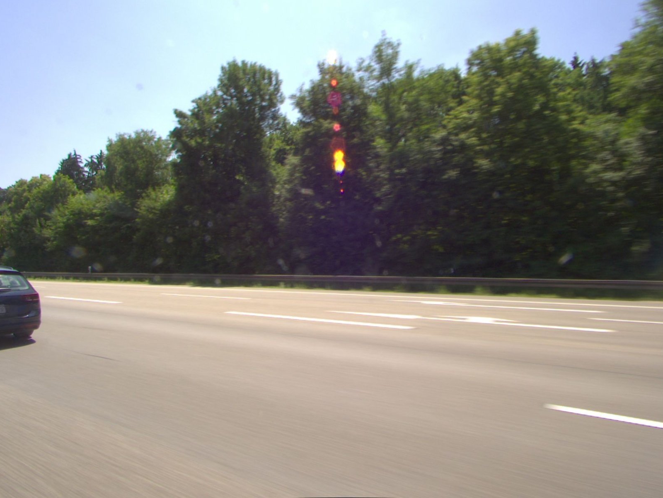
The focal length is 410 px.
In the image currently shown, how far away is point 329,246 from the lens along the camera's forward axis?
29.4m

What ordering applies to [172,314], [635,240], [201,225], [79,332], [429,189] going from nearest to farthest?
[79,332] < [172,314] < [635,240] < [429,189] < [201,225]

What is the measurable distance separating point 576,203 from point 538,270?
3.80 meters

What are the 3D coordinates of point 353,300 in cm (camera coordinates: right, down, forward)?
(84, 190, 1556)

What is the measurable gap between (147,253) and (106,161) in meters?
47.7

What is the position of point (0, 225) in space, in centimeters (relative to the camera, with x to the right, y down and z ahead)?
(-4625, -314, 5836)

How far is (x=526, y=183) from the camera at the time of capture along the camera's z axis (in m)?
22.4

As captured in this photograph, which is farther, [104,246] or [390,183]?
[104,246]

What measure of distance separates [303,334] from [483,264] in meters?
17.1

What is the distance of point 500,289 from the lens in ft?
68.8

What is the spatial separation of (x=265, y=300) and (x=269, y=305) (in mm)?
1843

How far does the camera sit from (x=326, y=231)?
29045 mm

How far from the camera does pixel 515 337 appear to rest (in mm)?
7955

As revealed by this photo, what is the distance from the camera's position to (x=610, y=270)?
1961 cm

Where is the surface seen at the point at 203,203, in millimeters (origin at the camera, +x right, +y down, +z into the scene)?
(-12545, -4255, 40514)

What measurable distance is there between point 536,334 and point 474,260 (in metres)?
15.8

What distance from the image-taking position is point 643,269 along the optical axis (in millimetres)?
18684

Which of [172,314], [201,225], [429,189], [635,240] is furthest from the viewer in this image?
[201,225]

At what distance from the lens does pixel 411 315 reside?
1135 centimetres

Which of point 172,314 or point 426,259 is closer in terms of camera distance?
point 172,314

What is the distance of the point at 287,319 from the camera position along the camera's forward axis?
10.6m

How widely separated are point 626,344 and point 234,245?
30.8 m

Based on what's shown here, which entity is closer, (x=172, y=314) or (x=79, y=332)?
(x=79, y=332)
